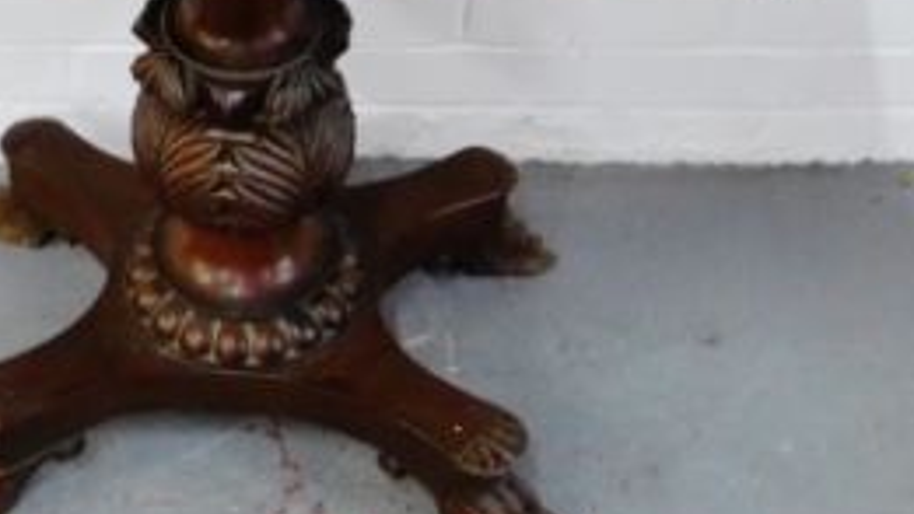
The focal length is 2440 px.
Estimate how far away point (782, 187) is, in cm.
211.7
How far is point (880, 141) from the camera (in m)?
2.131
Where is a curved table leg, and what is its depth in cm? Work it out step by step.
Position in the image: (446, 218)
Edge pixels: (337, 204), (544, 243)
Span in pixels = sqrt((544 - 337)**2 + (243 - 204)**2) = 211 px
Actual span ~ 17.0 cm
Depth = focal length * actual span / span in pixels = 2440 * 17.0 / 211 = 196.6 cm
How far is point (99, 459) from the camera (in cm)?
185.9
